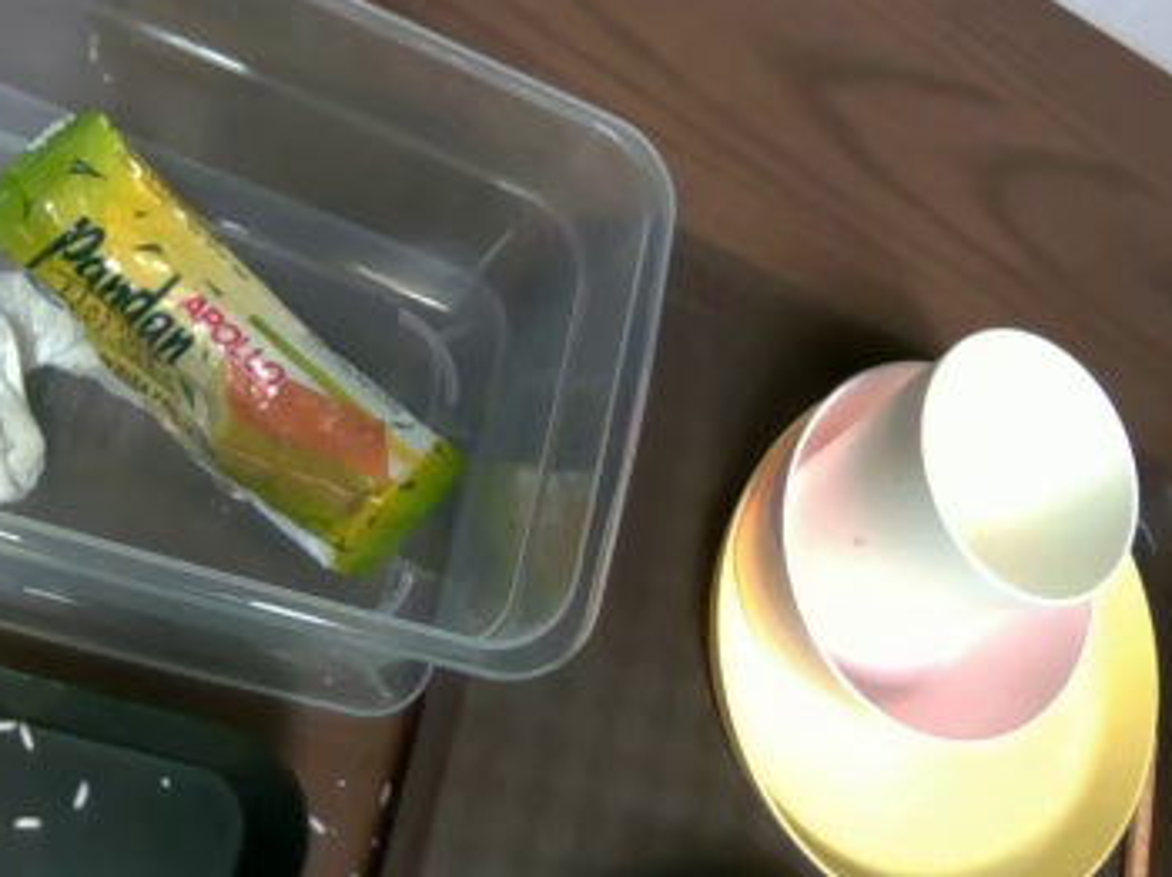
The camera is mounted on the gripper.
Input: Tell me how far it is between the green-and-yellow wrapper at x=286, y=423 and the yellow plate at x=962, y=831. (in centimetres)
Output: The distance is about 26.0cm.
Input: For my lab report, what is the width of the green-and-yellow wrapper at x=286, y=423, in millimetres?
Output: The green-and-yellow wrapper at x=286, y=423: about 44mm.
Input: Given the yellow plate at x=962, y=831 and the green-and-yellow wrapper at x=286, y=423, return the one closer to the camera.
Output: I'd say the green-and-yellow wrapper.
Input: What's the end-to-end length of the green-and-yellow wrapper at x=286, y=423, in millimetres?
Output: 132mm, roughly.
